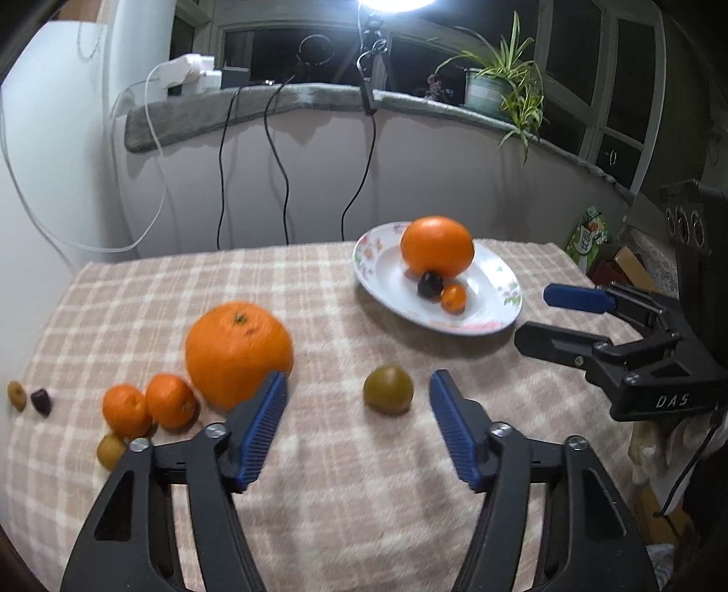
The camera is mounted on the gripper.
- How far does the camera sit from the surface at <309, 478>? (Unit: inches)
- Approx. 5.6 in.
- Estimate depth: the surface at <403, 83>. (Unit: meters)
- Approx. 0.910 m.
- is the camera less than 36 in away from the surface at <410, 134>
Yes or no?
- Yes.
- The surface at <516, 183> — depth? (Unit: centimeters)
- Approx. 54.2 cm.
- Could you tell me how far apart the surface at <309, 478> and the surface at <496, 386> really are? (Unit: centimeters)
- Approx. 16.3 cm.
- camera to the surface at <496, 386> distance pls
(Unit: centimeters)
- Approx. 20.8 cm.
